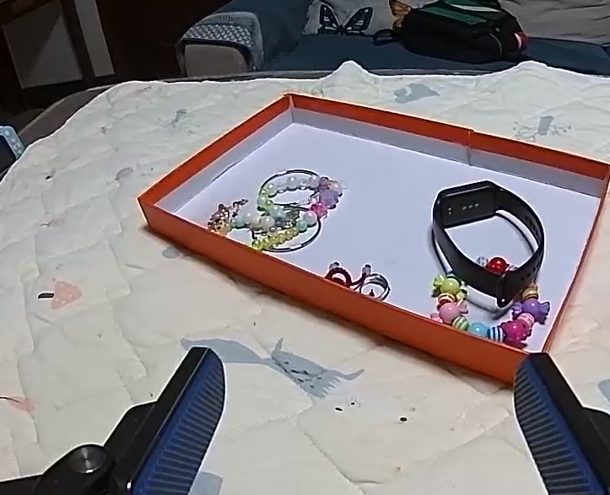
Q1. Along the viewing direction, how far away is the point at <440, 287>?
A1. 29.1 centimetres from the camera.

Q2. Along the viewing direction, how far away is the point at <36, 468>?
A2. 23.9 centimetres from the camera.

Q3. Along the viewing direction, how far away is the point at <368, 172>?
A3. 40.6 centimetres from the camera.

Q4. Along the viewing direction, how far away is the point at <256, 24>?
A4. 149.3 centimetres from the camera.

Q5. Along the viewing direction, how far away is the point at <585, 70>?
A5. 134.5 centimetres from the camera.

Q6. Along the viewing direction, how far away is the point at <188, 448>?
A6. 9.6 centimetres from the camera.

